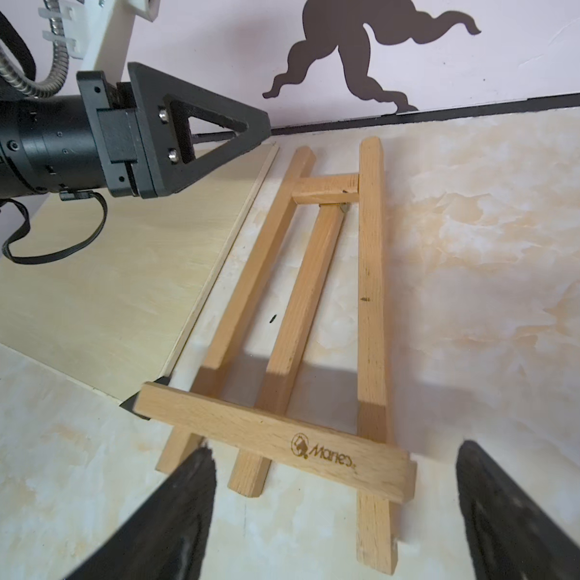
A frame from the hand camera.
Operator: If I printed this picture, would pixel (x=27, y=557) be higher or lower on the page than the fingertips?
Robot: lower
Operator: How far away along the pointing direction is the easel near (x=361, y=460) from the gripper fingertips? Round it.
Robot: roughly 0.04 meters
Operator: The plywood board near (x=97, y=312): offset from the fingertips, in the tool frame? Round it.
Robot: 0.27 meters left, 0.11 meters down, 0.25 meters forward
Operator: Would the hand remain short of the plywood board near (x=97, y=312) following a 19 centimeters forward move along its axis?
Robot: yes
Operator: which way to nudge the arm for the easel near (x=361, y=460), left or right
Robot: right
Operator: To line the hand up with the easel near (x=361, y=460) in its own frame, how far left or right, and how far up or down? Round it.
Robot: 0.01 meters right, 0.06 meters down
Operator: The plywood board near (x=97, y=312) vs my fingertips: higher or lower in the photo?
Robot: higher
